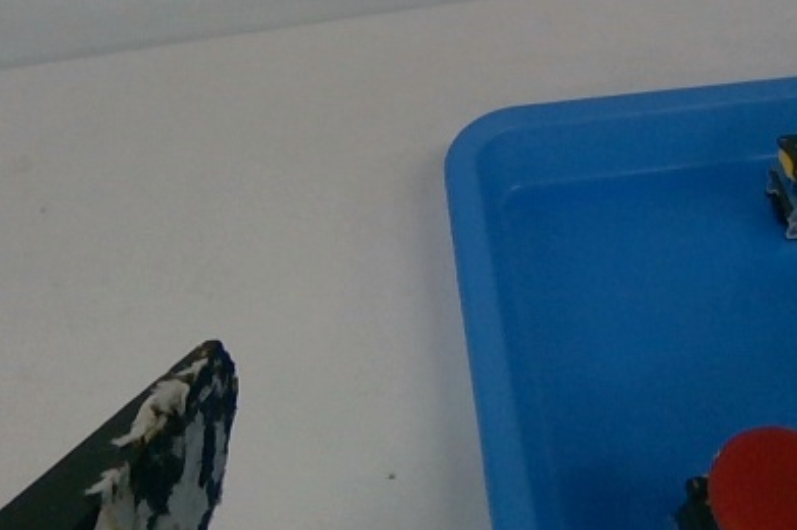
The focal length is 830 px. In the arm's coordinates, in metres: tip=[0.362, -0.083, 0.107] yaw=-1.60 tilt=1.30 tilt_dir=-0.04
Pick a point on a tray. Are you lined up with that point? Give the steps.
Tray: pixel (473, 202)
Spot straight below the gripper: below the image
Offset right in the image ≈ -0.022 m
Offset up in the image ≈ 0.170 m
Image right, in the arm's axes = (cos(yaw), sin(yaw)) = (cos(-1.60), sin(-1.60)) = (-0.029, -1.000)
Image up, in the arm's axes = (-sin(yaw), cos(yaw)) = (1.000, -0.029)
Move = offset right * image right + offset up * image up = -0.022 * (-0.029, -1.000) + 0.170 * (1.000, -0.029) = (0.171, 0.017) m
Target = tip + move = (0.362, -0.083) + (0.171, 0.017) = (0.533, -0.066) m
Length of the move = sqrt(0.171^2 + 0.017^2) = 0.172 m
Lined up (within 0.02 m)? 0.172 >= 0.02, so no
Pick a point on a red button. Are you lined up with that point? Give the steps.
Red button: pixel (781, 500)
Spot straight below the gripper: below the image
Offset right in the image ≈ 0.059 m
Offset up in the image ≈ 0.032 m
Image right, in the arm's axes = (cos(yaw), sin(yaw)) = (cos(-1.60), sin(-1.60)) = (-0.029, -1.000)
Image up, in the arm's axes = (-sin(yaw), cos(yaw)) = (1.000, -0.029)
Move = offset right * image right + offset up * image up = 0.059 * (-0.029, -1.000) + 0.032 * (1.000, -0.029) = (0.030, -0.060) m
Target = tip + move = (0.362, -0.083) + (0.030, -0.060) = (0.392, -0.143) m
Length of the move = sqrt(0.030^2 + (-0.060)^2) = 0.067 m
Lined up (within 0.02 m)? 0.067 >= 0.02, so no
